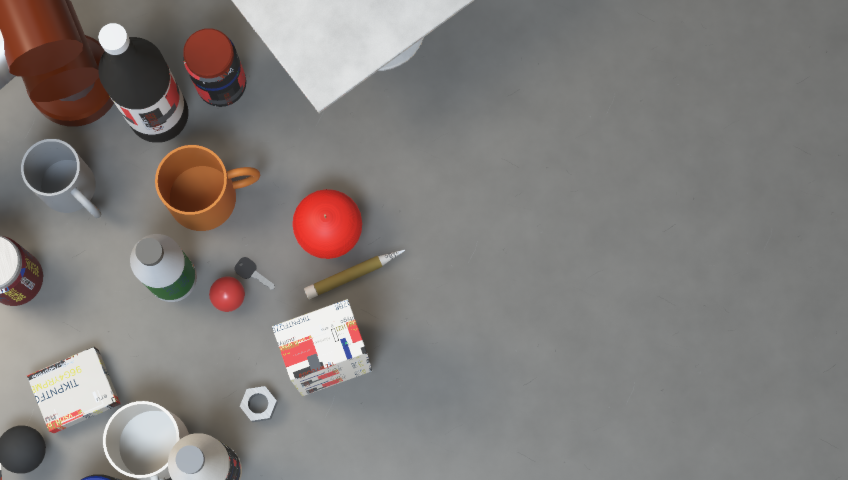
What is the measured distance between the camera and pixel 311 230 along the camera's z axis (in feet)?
6.407

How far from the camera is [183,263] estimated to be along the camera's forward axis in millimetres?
1907

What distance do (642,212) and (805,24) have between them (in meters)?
0.322

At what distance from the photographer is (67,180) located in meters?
2.036

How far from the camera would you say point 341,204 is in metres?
1.960

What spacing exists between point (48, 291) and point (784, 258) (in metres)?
0.902

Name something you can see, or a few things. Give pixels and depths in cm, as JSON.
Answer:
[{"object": "ball", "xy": [21, 449], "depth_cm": 192.0}, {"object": "mug", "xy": [59, 177], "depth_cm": 203.7}]

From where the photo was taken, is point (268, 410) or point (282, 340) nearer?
point (282, 340)

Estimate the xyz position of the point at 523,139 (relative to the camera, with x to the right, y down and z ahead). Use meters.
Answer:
(0.124, -0.125, 2.049)

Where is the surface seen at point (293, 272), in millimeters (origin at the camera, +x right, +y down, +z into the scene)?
(-160, 40, 2017)

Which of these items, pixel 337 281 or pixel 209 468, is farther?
pixel 337 281

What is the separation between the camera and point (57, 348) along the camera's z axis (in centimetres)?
199.9

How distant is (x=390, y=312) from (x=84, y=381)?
14.77 inches

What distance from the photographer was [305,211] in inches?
77.13

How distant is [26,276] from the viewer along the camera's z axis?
6.348 feet

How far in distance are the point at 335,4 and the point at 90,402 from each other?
0.553 m

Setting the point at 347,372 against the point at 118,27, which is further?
the point at 347,372

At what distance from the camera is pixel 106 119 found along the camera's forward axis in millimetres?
2056
